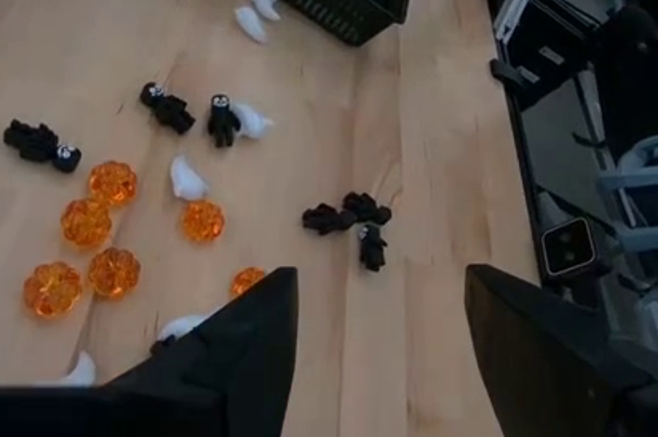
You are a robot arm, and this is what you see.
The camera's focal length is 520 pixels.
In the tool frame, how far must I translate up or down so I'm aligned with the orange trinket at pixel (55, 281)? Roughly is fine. 2 inches down.
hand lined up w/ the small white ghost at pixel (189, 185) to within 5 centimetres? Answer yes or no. No.
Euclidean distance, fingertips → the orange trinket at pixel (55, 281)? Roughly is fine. 7 inches.
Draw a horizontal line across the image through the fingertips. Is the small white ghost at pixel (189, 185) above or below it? Above.
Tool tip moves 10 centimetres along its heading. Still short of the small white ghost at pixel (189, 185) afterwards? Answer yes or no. Yes.
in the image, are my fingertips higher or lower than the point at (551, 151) Lower.
